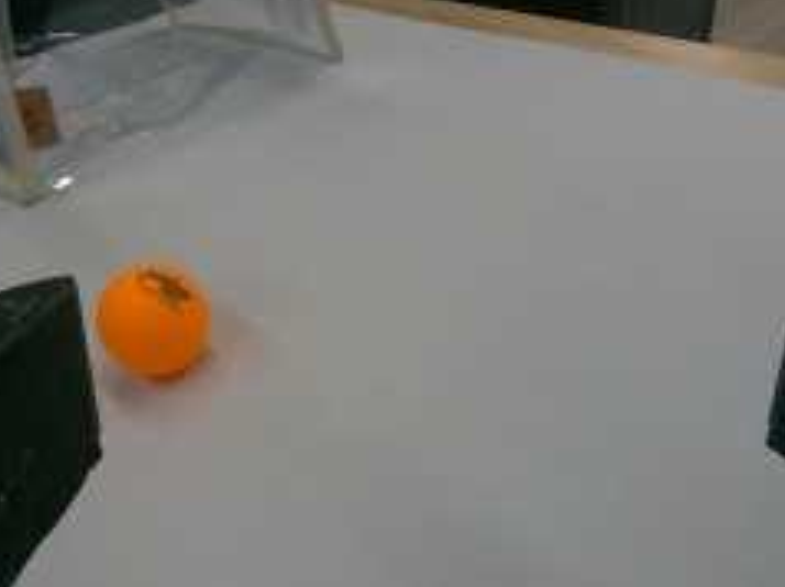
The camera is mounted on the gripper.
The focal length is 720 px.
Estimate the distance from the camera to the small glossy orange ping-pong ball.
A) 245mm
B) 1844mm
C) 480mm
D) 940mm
A
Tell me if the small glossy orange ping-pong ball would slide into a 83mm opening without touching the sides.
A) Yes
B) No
A
